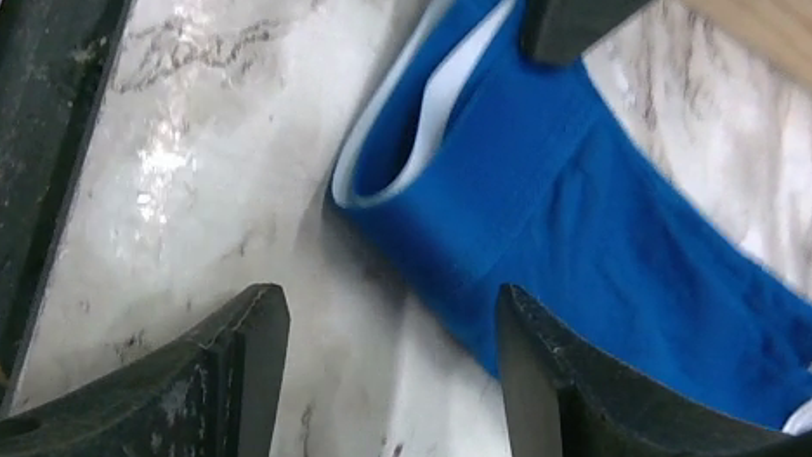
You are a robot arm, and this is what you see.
Lateral offset direction of the underwear near (x=490, y=172) relative to the TCP: left or right? Tell me briefly.
Answer:
Pretty sure it's right.
how far is the underwear near (x=490, y=172) in front of gripper along the direction its pointing
Tell me briefly.
Answer:
3.0 cm along the approach axis.
